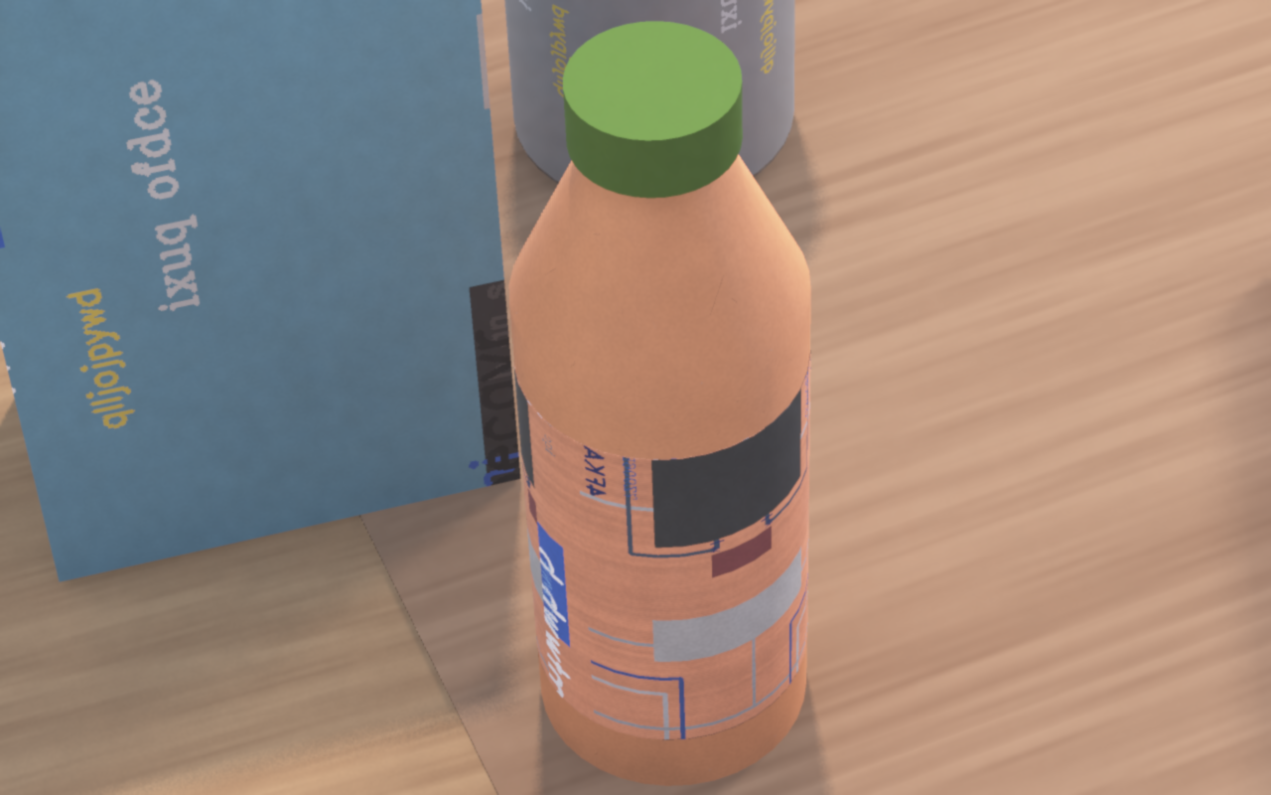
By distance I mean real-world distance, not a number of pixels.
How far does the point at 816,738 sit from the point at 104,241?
17.1 cm

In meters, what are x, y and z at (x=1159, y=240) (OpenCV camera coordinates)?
(0.119, -0.036, 0.753)

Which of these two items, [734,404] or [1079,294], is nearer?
[734,404]

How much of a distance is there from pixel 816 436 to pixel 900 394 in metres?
0.022

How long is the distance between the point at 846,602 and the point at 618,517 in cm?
10.1

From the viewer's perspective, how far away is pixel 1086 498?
2.300 ft

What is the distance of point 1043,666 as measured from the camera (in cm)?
67.1

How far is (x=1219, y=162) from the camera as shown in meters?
0.770

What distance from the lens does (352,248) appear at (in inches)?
25.49

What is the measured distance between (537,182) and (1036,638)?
0.174m

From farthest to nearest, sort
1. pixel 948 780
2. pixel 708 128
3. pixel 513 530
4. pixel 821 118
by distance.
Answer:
pixel 821 118, pixel 513 530, pixel 948 780, pixel 708 128

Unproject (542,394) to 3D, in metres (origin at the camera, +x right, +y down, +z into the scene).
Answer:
(-0.016, -0.001, 0.586)

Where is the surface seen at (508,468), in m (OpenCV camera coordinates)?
(-0.027, 0.015, 0.705)

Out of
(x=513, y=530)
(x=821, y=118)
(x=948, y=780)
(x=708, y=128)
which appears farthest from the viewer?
(x=821, y=118)

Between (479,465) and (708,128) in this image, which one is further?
(479,465)

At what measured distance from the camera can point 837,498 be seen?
2.307 ft

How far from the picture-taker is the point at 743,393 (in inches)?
22.71

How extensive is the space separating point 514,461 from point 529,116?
9.6 cm

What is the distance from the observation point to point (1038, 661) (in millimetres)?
671

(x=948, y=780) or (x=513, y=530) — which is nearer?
(x=948, y=780)

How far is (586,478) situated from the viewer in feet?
1.943

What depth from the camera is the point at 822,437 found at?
2.346 ft

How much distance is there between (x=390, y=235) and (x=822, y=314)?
0.425ft
